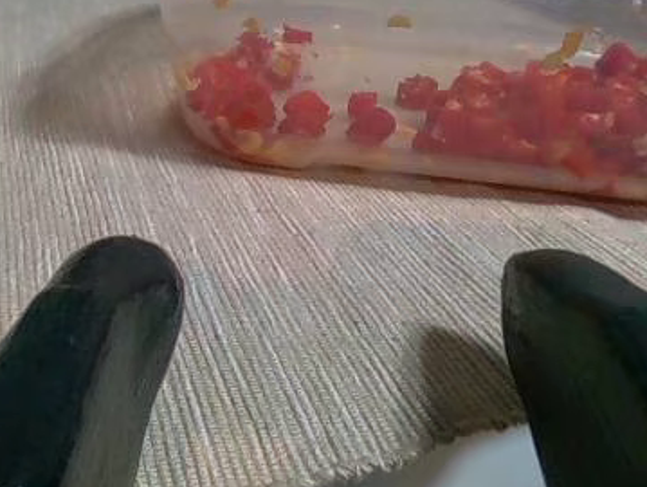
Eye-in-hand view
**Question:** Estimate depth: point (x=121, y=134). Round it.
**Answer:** 18 cm

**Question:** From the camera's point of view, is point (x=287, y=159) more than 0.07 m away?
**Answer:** yes

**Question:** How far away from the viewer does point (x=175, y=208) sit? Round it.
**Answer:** 15 cm

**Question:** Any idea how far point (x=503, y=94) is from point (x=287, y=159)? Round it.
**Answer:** 5 cm

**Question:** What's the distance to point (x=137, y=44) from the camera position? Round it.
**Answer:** 24 cm

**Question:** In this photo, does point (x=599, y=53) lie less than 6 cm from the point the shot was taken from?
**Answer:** no

